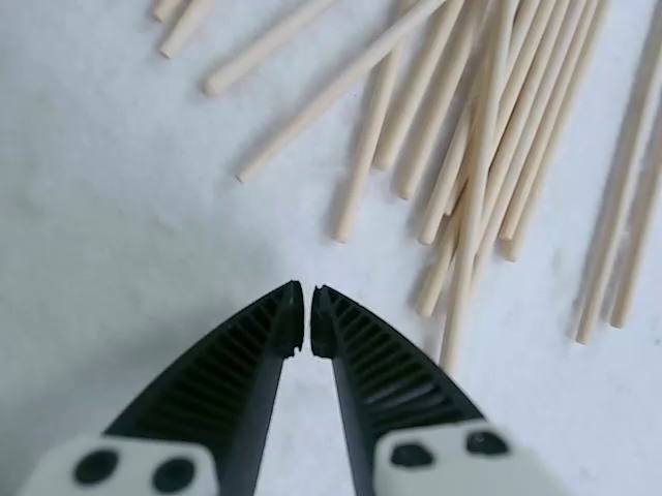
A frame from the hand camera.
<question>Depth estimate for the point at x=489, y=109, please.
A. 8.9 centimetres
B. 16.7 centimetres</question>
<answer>B</answer>
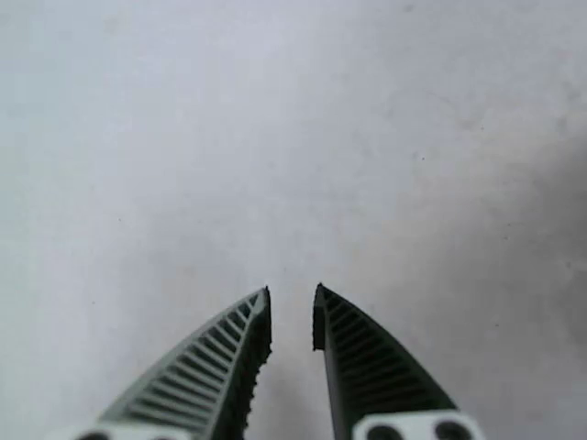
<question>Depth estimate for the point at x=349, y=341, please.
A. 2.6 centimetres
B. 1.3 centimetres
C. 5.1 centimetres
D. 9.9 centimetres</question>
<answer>D</answer>
